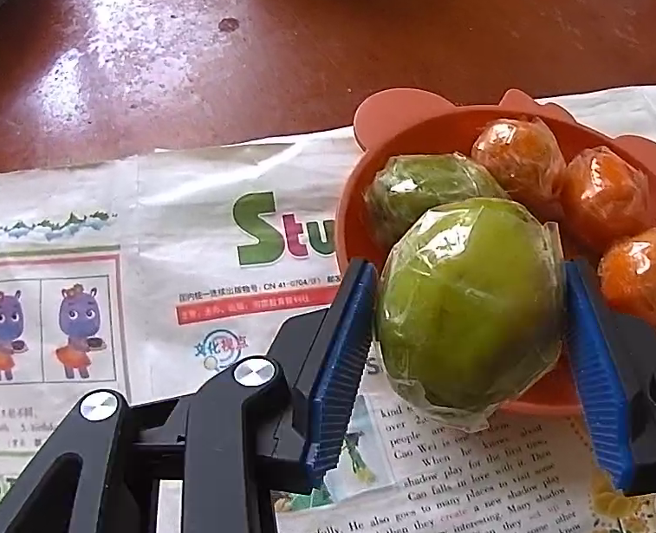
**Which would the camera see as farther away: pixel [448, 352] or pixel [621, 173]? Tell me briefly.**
pixel [621, 173]

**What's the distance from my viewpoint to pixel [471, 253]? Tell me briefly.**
Depth: 10.2 cm.

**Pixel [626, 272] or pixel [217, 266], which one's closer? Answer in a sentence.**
Pixel [626, 272] is closest.

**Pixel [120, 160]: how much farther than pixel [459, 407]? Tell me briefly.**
Looks like 11.4 cm.

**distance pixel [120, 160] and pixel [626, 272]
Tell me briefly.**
About 21.0 cm, straight-line.

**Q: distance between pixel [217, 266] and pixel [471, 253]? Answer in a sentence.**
They're about 12.6 cm apart.

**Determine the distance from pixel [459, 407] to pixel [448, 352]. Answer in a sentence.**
The distance is about 1.5 cm.

